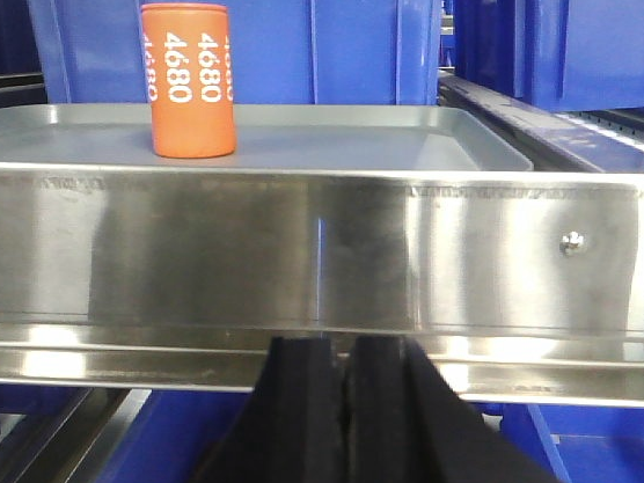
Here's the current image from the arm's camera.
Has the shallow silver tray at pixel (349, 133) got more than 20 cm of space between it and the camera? yes
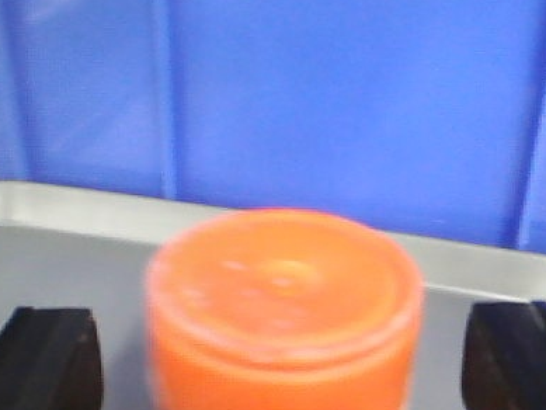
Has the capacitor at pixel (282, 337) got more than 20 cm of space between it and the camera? no
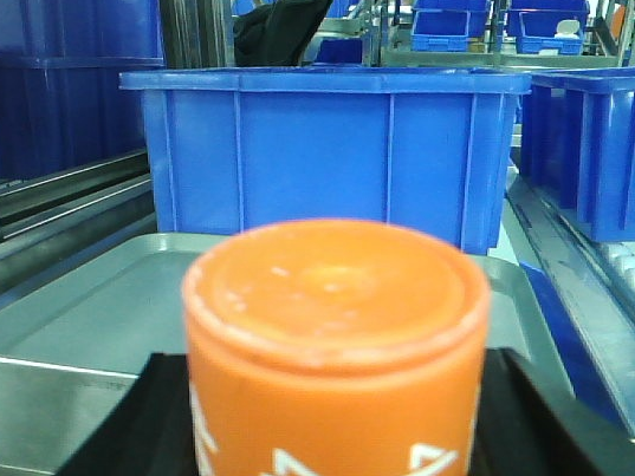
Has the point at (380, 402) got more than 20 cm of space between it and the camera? no
